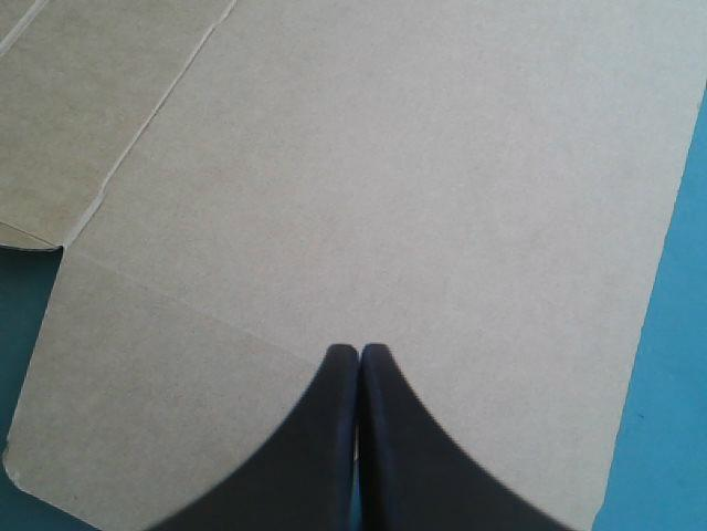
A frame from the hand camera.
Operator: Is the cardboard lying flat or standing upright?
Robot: The cardboard is lying flat.
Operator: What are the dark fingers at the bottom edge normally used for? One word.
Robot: Gripping
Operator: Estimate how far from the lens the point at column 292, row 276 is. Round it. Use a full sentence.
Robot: The distance from the camera to the point at column 292, row 276 is 11 in.
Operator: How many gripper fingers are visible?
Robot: Two gripper fingers are visible.
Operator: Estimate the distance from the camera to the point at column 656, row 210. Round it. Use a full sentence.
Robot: The camera is separated from the point at column 656, row 210 by 12 in.
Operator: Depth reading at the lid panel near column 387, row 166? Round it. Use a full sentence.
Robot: The range from the camera to the lid panel near column 387, row 166 is 12 in.
